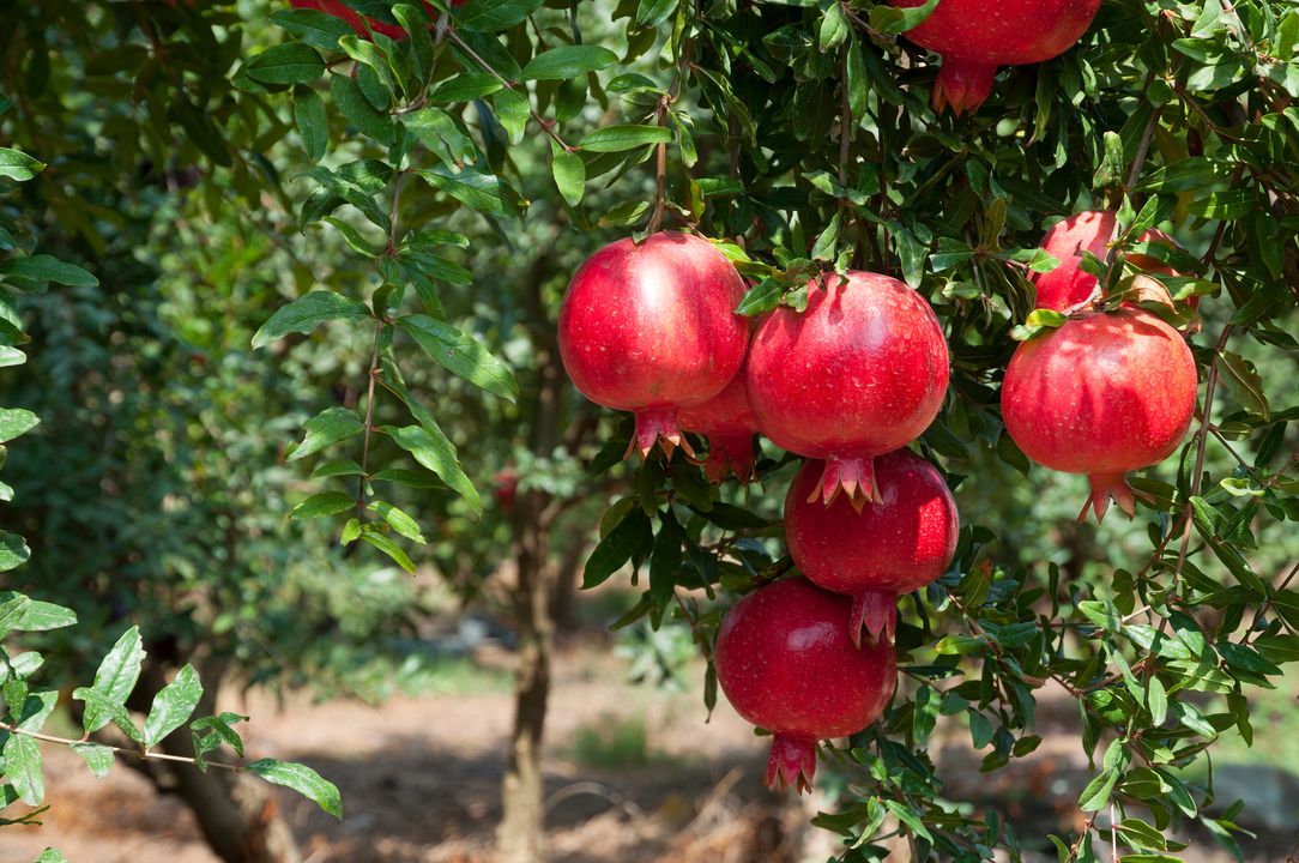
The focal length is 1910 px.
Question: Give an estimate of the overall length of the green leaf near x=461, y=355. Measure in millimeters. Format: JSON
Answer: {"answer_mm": 62}

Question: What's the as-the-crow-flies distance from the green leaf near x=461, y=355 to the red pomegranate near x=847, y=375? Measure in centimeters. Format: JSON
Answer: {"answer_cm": 17.9}

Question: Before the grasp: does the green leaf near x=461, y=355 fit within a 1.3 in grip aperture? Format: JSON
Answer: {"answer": true}

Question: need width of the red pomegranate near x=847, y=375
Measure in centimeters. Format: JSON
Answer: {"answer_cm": 8.5}

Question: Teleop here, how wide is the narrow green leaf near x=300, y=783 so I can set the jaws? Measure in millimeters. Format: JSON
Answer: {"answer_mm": 12}

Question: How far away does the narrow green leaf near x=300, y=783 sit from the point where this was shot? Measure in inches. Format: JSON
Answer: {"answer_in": 34.5}

